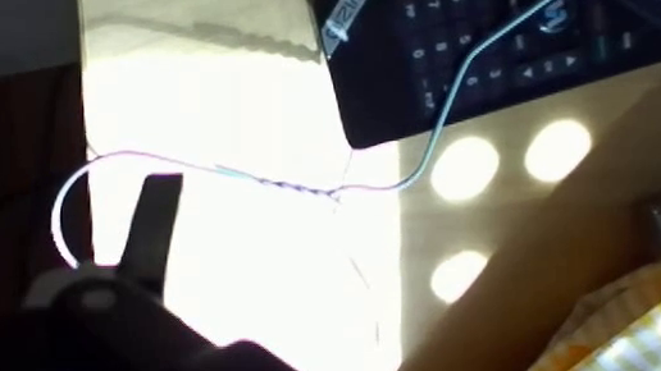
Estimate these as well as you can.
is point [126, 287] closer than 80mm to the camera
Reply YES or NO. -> NO
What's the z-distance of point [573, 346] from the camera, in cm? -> around 35.1cm
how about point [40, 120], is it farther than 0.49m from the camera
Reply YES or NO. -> YES
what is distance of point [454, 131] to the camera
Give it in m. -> around 0.329m
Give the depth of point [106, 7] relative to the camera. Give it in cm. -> around 28.6cm
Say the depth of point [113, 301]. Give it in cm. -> around 11.4cm
